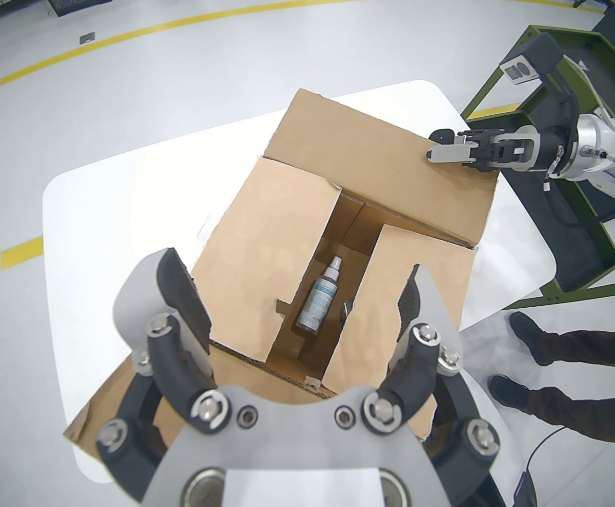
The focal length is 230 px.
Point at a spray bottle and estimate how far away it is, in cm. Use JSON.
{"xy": [318, 297], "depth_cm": 37.2}
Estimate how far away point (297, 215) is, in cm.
28.0
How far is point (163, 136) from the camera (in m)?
1.23
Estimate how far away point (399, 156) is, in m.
0.31
